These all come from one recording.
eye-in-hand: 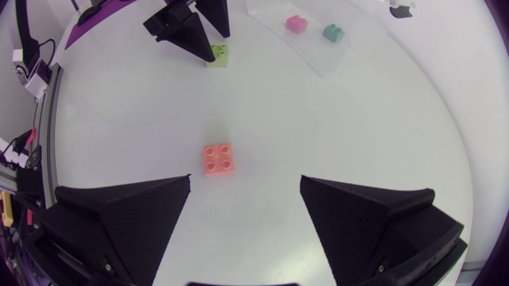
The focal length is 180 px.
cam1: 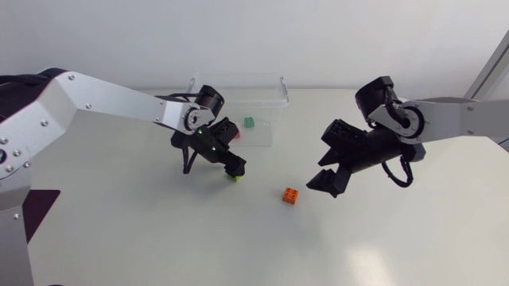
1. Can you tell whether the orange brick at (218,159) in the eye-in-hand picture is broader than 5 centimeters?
no
